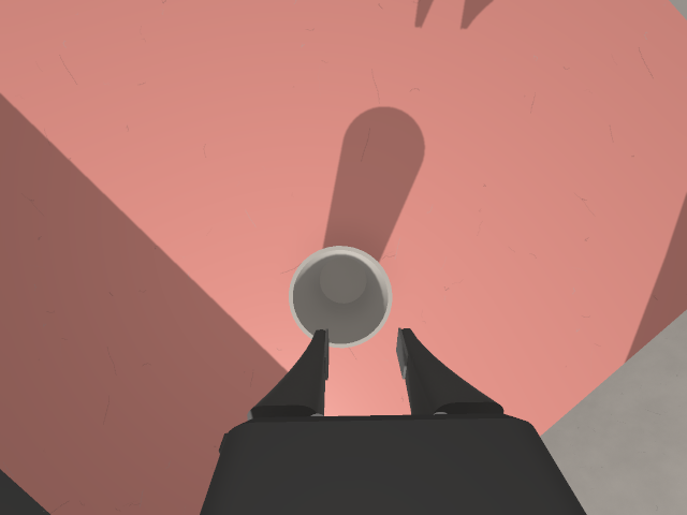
<question>In this picture, how far from the camera is the cup @ (x=340, y=295) (millimeters)?</question>
<answer>288 millimeters</answer>
<question>How far back from the lens is the spot at pixel (x=76, y=119) (millimeters)?</question>
<answer>284 millimeters</answer>
<question>What is the depth value of the spot at pixel (x=122, y=377) (millimeters)?</question>
<answer>304 millimeters</answer>
<question>Next, the distance between the spot at pixel (x=308, y=71) and the cup @ (x=340, y=295). Answer in millimeters.</question>
<answer>217 millimeters</answer>
<question>How far away from the viewer does the spot at pixel (x=441, y=355) sit (millimeters)?</question>
<answer>294 millimeters</answer>
<question>what depth is the spot at pixel (x=308, y=71) at
Answer in millimeters.</question>
<answer>275 millimeters</answer>
<question>need distance the spot at pixel (x=142, y=493) to the spot at pixel (x=441, y=355)
Answer in millimeters.</question>
<answer>355 millimeters</answer>
<question>How far away from the viewer does the spot at pixel (x=188, y=398) sit (millimeters)?</question>
<answer>305 millimeters</answer>
